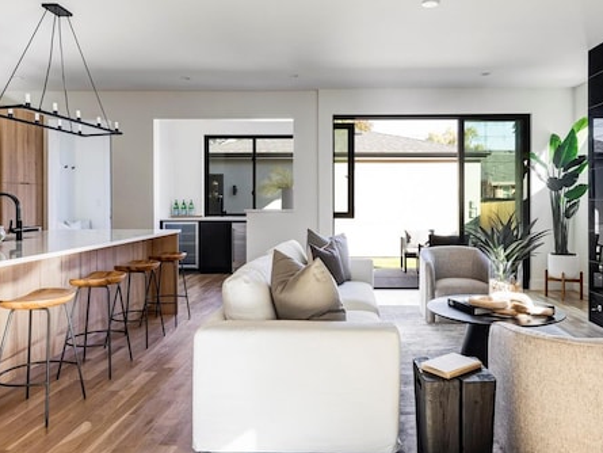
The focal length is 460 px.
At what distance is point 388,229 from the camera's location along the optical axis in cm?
979

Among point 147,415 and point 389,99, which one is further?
point 389,99

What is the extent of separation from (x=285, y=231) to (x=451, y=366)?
458 centimetres

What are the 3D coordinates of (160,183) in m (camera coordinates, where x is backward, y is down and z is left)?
(-7.14, -0.65, 2.09)

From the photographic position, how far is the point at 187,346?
394cm

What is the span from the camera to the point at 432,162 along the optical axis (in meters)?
9.92

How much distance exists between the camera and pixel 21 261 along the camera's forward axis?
273 centimetres

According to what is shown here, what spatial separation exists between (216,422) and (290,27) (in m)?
3.12

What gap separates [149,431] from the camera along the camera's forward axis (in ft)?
8.29

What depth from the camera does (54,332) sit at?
3.74 meters

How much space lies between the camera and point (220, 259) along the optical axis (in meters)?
7.59

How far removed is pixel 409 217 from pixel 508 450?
811cm

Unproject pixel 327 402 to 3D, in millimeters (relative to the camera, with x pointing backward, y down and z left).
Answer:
(-2107, 779, -120)

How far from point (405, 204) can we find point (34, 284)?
7798 mm

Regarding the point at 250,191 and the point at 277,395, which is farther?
the point at 250,191

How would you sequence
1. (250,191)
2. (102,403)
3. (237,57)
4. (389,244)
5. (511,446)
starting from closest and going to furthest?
(511,446) → (102,403) → (237,57) → (250,191) → (389,244)

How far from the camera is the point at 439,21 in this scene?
363 cm

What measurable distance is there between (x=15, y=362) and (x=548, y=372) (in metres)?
3.31

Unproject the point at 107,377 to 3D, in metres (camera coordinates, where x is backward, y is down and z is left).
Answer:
(-3.32, 1.02, 1.30)

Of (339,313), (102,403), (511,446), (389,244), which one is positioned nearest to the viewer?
(511,446)

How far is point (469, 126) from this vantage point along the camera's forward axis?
6.07 meters

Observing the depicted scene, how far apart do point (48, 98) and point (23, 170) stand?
1112mm

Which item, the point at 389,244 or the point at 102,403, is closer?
the point at 102,403
